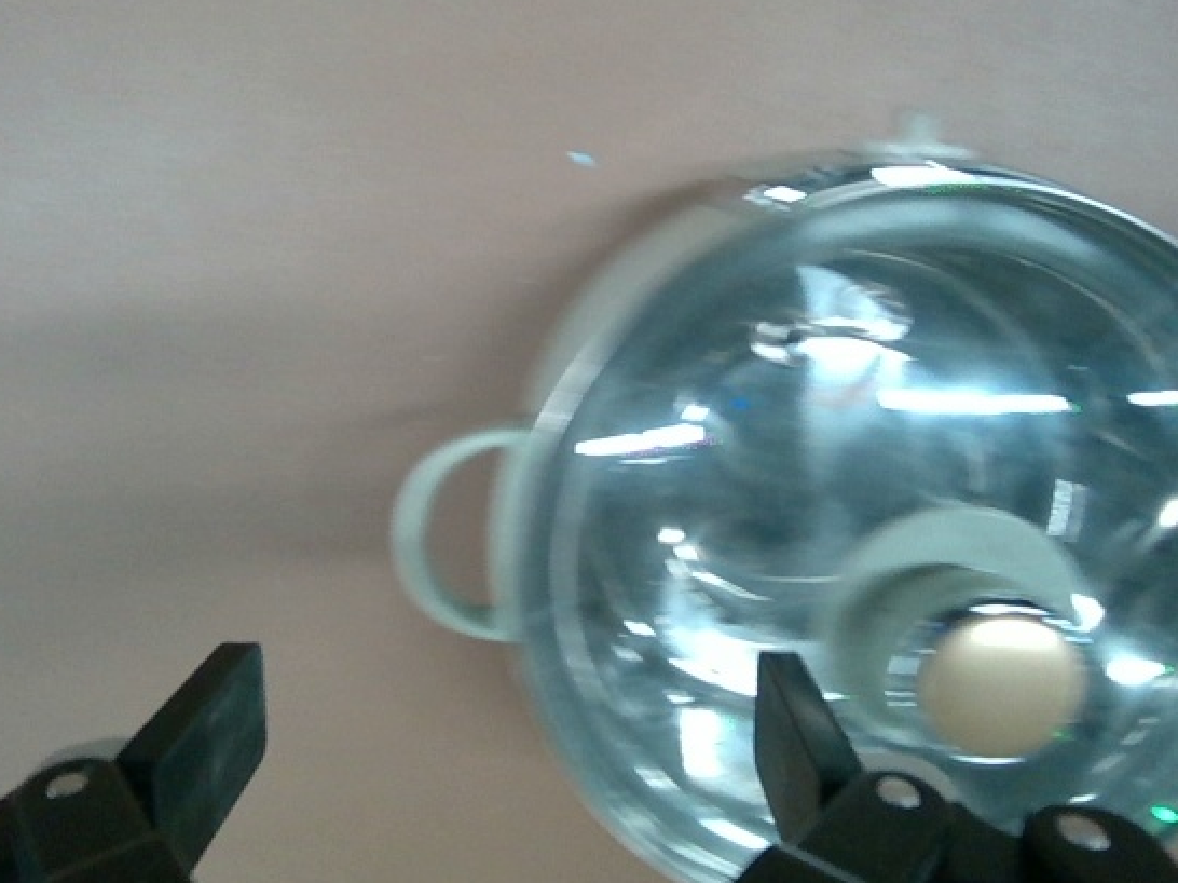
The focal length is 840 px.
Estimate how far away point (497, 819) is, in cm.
42.2
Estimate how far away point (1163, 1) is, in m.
0.340
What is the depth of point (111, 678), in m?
0.412
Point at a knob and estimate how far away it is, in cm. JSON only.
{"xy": [1004, 683], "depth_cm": 19.3}
